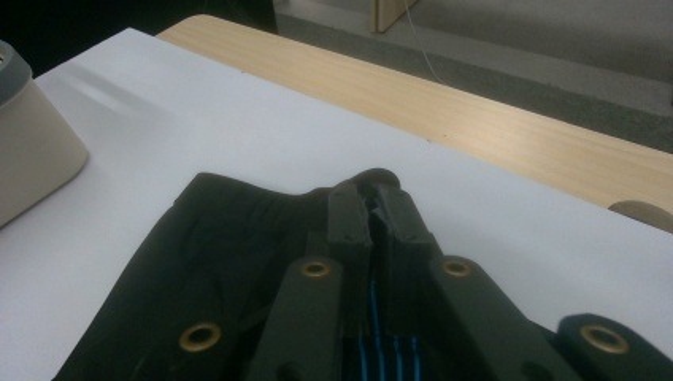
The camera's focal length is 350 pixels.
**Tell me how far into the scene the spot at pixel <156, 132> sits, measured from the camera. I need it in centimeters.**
29.9 cm

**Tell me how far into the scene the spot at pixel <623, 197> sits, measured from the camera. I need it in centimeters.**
24.4 cm

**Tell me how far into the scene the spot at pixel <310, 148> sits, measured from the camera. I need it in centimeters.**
27.2 cm

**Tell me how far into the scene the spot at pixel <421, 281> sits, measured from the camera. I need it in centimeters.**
7.6 cm

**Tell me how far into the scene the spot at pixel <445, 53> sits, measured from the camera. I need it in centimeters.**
150.4 cm

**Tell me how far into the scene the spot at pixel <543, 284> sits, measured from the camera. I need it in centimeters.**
19.1 cm

